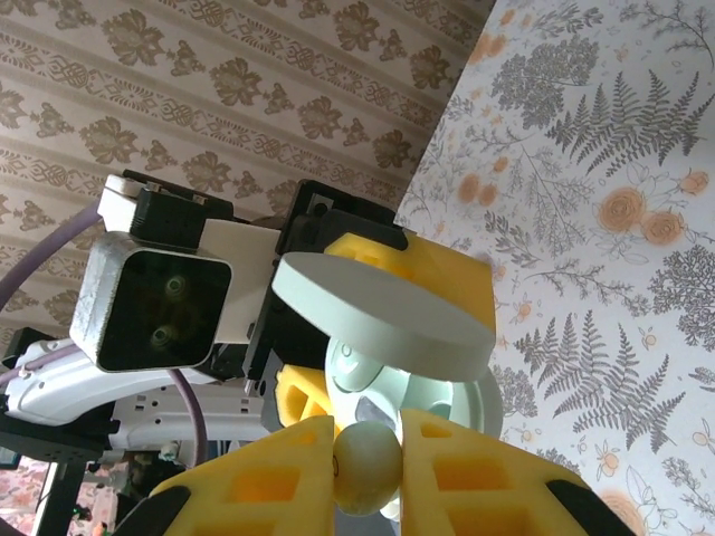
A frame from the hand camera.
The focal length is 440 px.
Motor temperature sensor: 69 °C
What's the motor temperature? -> 69 °C
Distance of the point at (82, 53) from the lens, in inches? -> 21.8 in or so.
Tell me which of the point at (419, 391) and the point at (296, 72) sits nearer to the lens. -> That's the point at (419, 391).
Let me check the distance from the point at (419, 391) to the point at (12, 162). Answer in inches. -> I'd say 27.5 in.
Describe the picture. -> Yellow gripper fingers hold a small pale round object by an open mint green case, with another robot arm and camera behind it and patterned wallpaper or fabric around.
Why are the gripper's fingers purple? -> They're yellow, not purple.
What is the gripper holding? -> It's holding a small, pale, rounded object between its yellow fingers.
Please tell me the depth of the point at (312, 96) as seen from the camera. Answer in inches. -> I'd estimate 26.4 in.
